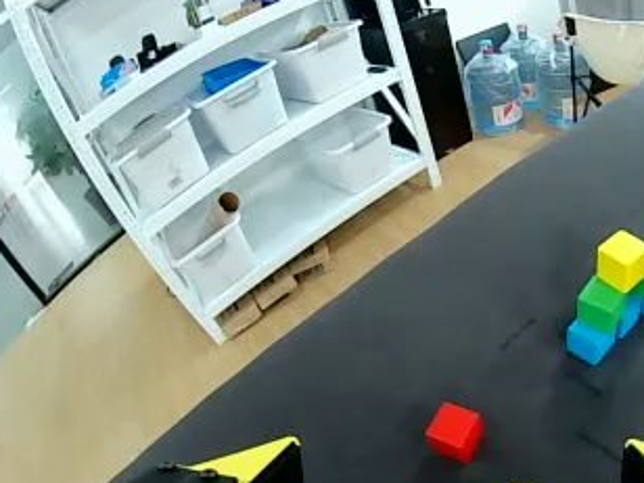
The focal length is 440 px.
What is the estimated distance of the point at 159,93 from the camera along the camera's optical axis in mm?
1615

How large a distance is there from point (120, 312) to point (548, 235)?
2.240m

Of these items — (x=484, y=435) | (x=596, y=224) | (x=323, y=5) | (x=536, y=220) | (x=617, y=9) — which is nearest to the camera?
(x=484, y=435)

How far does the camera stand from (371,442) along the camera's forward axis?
33.3cm

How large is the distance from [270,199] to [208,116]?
638 millimetres

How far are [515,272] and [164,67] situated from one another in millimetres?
1260

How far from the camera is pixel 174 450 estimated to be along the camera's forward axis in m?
0.411

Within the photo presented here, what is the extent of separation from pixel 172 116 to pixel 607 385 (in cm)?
144.9

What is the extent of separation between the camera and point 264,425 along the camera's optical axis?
0.390 m

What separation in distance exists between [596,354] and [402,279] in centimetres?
22.2

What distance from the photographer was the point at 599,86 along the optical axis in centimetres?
158.8

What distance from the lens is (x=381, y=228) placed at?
70.39 inches

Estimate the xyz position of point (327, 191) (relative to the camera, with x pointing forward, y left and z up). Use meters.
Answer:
(1.830, -0.018, 0.206)

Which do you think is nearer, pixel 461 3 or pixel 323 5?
pixel 323 5

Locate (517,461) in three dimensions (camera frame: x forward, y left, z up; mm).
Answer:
(266, -133, -160)

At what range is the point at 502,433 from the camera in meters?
0.287

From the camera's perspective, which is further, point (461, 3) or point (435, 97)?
point (461, 3)

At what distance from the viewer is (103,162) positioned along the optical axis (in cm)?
147.9

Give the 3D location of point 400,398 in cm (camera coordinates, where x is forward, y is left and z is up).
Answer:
(35.3, -6.3, -13.3)

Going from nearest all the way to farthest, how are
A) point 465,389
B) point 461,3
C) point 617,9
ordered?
1. point 465,389
2. point 461,3
3. point 617,9

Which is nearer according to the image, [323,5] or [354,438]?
[354,438]

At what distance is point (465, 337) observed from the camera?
14.61 inches

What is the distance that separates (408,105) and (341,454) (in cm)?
153.9
